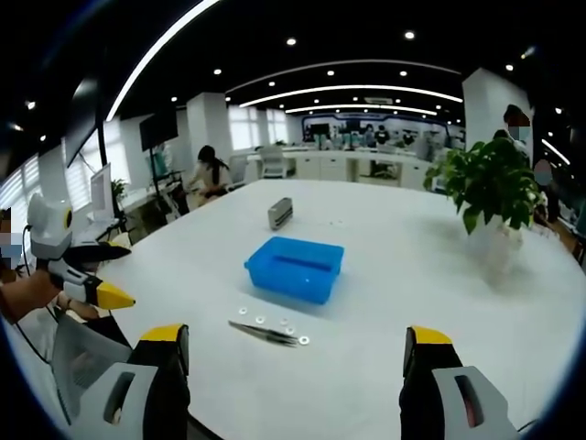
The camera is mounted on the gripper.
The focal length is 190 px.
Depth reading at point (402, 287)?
13.0 in.

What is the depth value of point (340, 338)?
10.1 in.

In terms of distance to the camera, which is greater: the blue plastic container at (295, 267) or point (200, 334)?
The blue plastic container at (295, 267).

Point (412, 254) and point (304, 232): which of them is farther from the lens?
Point (304, 232).

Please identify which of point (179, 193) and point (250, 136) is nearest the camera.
Point (179, 193).

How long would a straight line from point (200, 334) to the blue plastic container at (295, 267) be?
9.5 in.

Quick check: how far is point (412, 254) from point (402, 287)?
5.2 in.

